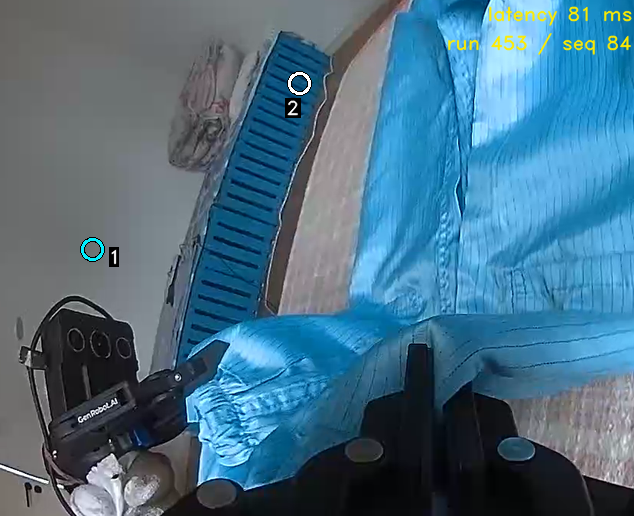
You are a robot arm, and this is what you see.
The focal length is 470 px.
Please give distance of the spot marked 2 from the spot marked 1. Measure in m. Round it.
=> 1.6 meters.
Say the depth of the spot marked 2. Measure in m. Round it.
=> 2.1 meters.
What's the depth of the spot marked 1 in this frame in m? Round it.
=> 2.6 meters.
